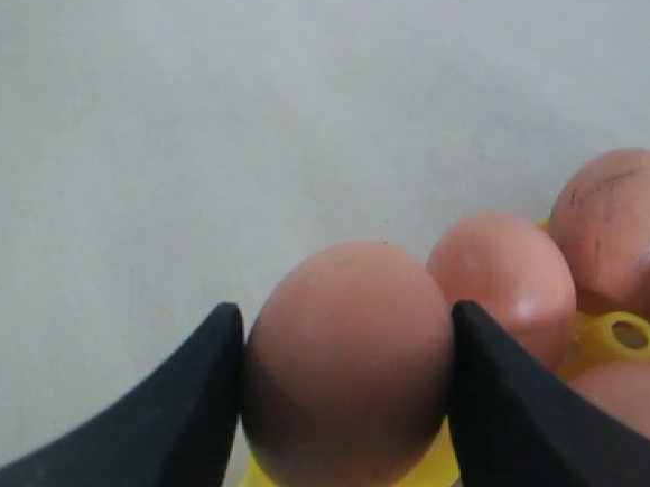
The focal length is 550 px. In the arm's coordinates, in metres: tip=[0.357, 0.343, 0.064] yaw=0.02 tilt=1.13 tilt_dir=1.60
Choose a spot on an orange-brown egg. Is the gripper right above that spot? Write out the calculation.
Orange-brown egg: pixel (344, 397)
Going straight down, the gripper lands at: (347, 342)
Gap right in the picture ~ 0.000 m
Gap up in the picture ~ -0.023 m
Picture right, in the arm's axes = (cos(yaw), sin(yaw)) = (cos(0.02), sin(0.02)) = (1.000, 0.020)
Picture up, in the arm's axes = (-sin(yaw), cos(yaw)) = (-0.020, 1.000)
Move = gap right * picture right + gap up * picture up = 0.000 * (1.000, 0.020) + (-0.023) * (-0.020, 1.000) = (0.000, -0.023) m
Target = tip + move = (0.357, 0.343) + (0.000, -0.023) = (0.357, 0.320) m
Distance to move = sqrt(0.000**2 + (-0.023)**2) = 0.023 m
Lined up (within 0.02 m)? 0.023 >= 0.02, so no
